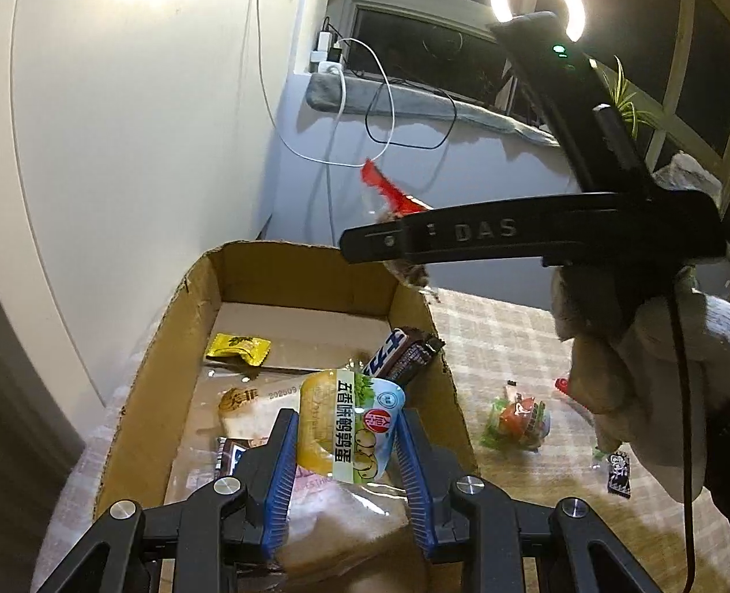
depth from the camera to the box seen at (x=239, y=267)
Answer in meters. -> It's roughly 0.288 meters from the lens.
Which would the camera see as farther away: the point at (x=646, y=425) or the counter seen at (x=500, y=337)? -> The counter seen at (x=500, y=337) lies farther out.
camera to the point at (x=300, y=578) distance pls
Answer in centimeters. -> Close to 12.2 centimeters.
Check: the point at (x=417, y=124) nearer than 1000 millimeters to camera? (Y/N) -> Y.
